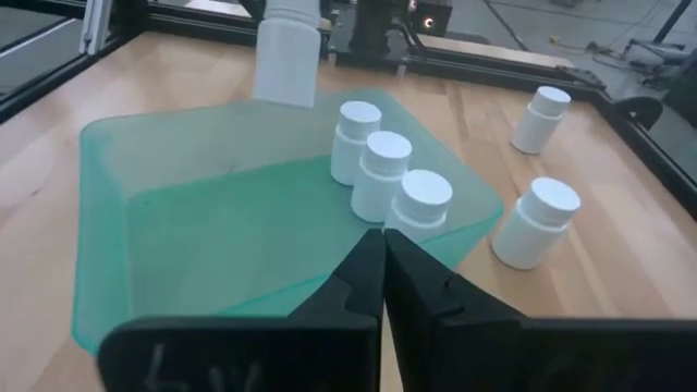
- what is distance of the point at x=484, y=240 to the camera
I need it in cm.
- About 31.2 cm from the camera.
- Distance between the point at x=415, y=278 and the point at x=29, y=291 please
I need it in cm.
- Straight line: 26.8 cm.
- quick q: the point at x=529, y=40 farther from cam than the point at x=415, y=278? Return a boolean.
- True
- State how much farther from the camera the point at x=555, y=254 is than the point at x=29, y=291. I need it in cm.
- About 8.7 cm.
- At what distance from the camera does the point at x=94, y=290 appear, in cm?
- The camera is 17.6 cm from the point at x=94, y=290.
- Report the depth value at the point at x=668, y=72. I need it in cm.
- That's 324.2 cm.
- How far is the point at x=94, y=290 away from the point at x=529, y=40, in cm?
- They're about 392.1 cm apart.
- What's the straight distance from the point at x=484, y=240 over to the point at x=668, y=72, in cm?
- My estimate is 423.8 cm.
